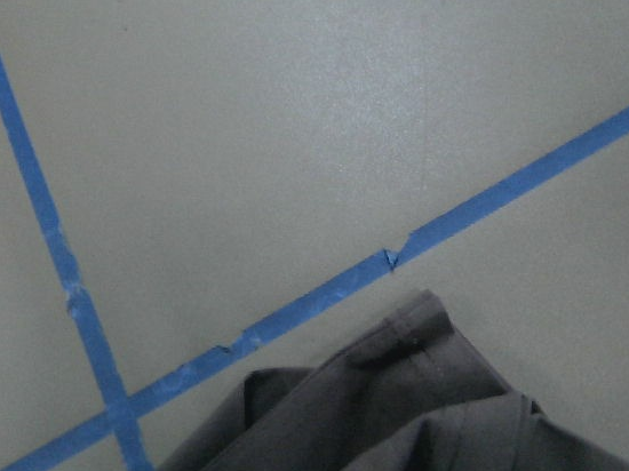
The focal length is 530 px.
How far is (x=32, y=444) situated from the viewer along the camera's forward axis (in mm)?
218

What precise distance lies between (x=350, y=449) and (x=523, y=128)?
0.152 metres

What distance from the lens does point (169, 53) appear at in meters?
0.279

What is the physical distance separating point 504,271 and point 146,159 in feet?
0.560

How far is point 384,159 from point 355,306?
68 mm

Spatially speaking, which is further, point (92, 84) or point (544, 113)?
point (92, 84)

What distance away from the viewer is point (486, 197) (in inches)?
8.67

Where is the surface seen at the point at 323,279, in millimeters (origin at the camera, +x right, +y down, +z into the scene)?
(4, 18, 220)

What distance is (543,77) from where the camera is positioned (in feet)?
0.775

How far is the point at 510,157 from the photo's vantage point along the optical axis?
0.225 metres

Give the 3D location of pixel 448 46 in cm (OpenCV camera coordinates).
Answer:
(6.4, -9.0, 25.1)

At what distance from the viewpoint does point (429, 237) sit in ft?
0.716

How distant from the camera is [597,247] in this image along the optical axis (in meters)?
0.205

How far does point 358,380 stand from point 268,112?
0.132m

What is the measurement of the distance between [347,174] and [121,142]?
0.374ft

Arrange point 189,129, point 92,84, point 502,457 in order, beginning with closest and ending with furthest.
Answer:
point 502,457, point 189,129, point 92,84

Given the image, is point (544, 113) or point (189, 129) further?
point (189, 129)

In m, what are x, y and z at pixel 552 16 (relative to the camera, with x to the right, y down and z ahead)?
(0.113, -0.104, 0.246)

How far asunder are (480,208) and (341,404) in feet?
0.319

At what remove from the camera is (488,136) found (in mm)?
230

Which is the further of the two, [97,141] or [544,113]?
[97,141]

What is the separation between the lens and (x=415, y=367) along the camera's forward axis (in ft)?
0.654

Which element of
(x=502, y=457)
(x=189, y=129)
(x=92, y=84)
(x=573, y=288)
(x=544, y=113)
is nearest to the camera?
(x=502, y=457)
